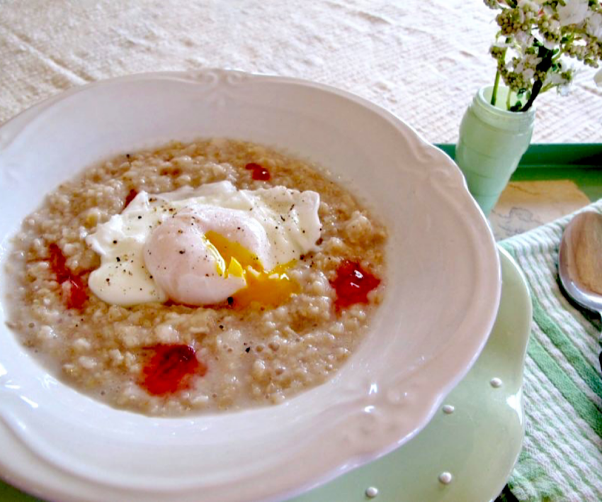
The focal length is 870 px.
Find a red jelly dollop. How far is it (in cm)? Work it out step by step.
Position in the image: (171, 369)
Endpoints: (141, 381), (196, 358)
Size in pixels = √((196 − 141)² + (381 − 358)²) = 60 px
Actual size ≈ 2.4 cm
Distance from the camera = focal length × actual size / size in pixels = 870 × 2.4 / 60 = 34.8 cm
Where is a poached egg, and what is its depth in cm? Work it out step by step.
Position in the image: (205, 247)
Endpoints: (91, 274), (320, 230)
Size in pixels = √((320 − 91)² + (274 − 230)²) = 233 px
Actual size ≈ 10.6 cm
Distance from the camera = focal length × actual size / size in pixels = 870 × 10.6 / 233 = 39.6 cm
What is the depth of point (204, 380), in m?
0.35
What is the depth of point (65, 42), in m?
0.57
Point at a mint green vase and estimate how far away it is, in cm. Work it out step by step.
Position in the image: (491, 145)
Endpoints: (485, 215), (501, 87)
Size in pixels = √((501 − 485)² + (215 − 87)²) = 129 px
Actual size ≈ 6.3 cm
Distance from the camera = focal length × actual size / size in pixels = 870 × 6.3 / 129 = 42.5 cm
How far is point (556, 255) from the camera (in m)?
0.43
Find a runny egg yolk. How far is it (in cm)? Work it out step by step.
Position in the image: (251, 273)
Endpoints: (203, 238), (287, 299)
Size in pixels = √((287 − 203)² + (299 − 238)²) = 104 px
Actual size ≈ 4.6 cm
Distance from the camera = focal length × actual size / size in pixels = 870 × 4.6 / 104 = 38.5 cm
